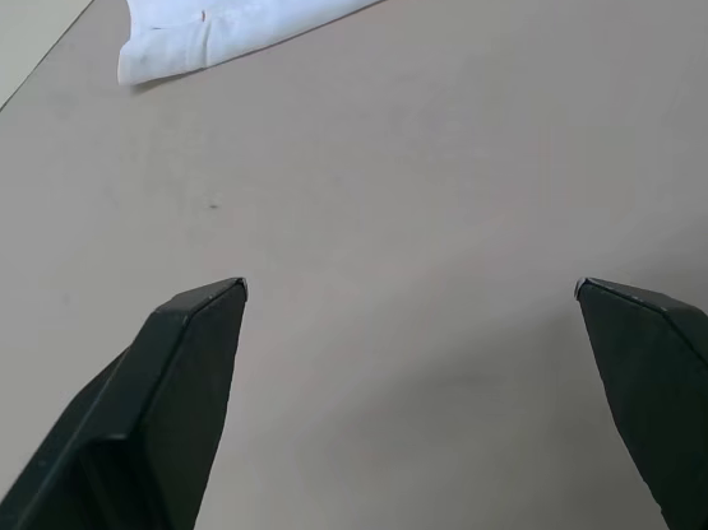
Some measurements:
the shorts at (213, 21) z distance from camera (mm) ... 217
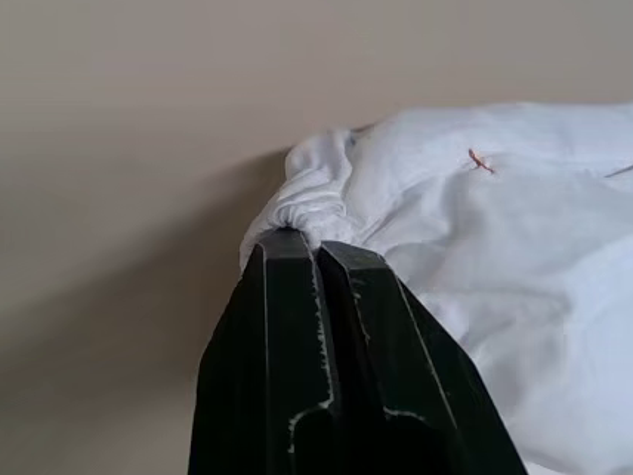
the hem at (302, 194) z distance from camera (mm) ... 115
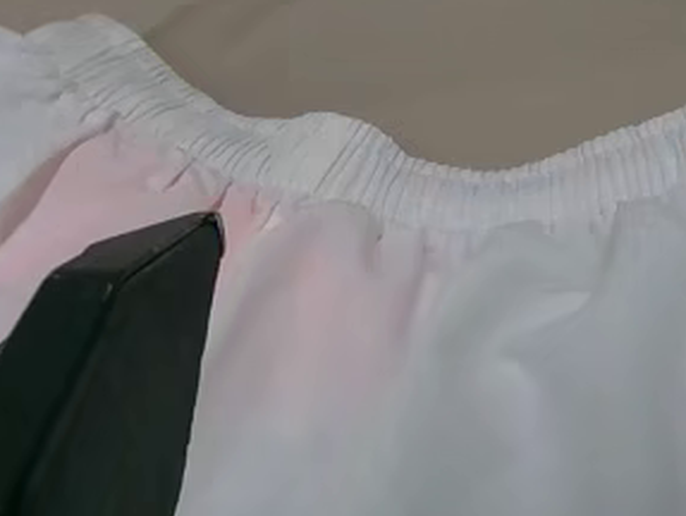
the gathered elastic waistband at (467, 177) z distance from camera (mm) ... 256
